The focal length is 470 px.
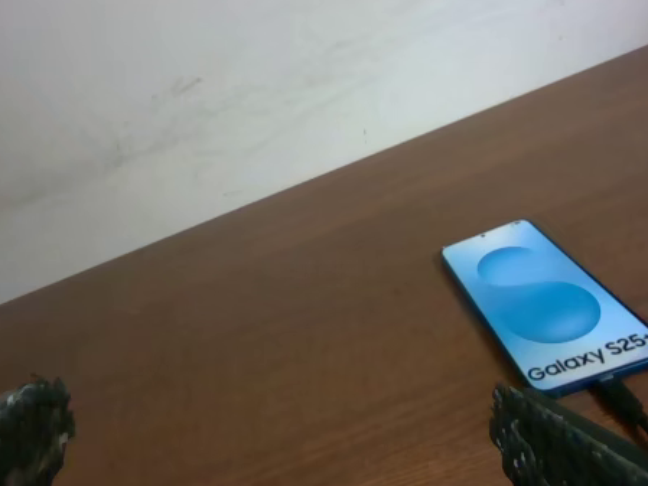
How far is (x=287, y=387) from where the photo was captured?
13.31 inches

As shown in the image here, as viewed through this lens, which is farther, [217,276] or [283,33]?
[283,33]

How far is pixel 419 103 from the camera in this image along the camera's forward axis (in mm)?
610

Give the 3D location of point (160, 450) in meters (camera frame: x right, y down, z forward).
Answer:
(-0.117, 0.149, 0.326)

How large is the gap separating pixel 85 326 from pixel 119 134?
0.236 m

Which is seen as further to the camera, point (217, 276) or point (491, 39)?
point (491, 39)

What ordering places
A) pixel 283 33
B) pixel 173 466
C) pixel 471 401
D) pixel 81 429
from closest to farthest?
1. pixel 471 401
2. pixel 173 466
3. pixel 81 429
4. pixel 283 33

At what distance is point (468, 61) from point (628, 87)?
177 mm

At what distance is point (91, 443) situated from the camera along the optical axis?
1.162 ft

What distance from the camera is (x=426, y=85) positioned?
1.973ft

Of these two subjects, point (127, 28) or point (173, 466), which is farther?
point (127, 28)

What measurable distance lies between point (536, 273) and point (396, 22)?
0.363m

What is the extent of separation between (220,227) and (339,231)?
18.7cm

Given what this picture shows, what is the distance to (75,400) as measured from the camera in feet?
1.330

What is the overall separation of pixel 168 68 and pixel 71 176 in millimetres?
189

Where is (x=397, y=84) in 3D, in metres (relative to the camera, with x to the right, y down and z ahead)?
(0.091, -0.199, 0.594)

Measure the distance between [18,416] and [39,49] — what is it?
1.864 feet

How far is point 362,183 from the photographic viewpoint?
571mm

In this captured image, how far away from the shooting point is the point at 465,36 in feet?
1.904

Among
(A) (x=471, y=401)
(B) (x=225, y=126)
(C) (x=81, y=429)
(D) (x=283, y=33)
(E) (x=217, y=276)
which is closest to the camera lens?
(A) (x=471, y=401)

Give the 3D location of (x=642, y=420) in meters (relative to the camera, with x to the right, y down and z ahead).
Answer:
(0.158, 0.088, 0.242)

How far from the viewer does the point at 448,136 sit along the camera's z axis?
60.2 centimetres

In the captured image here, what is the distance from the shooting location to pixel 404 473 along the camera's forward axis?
0.847 feet
